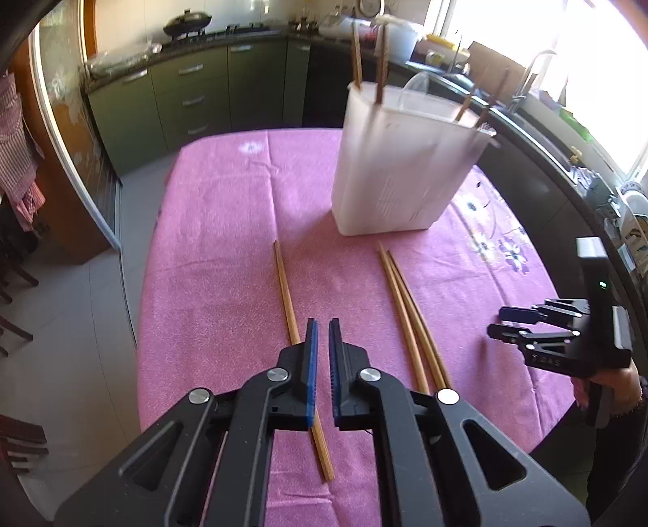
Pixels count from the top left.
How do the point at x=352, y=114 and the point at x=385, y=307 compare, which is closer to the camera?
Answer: The point at x=352, y=114
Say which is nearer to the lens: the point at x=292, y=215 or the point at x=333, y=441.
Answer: The point at x=333, y=441
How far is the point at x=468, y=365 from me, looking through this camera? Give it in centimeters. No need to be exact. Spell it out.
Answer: Twenty-one centimetres
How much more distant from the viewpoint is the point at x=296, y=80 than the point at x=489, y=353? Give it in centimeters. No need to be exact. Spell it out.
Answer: One hundred five centimetres
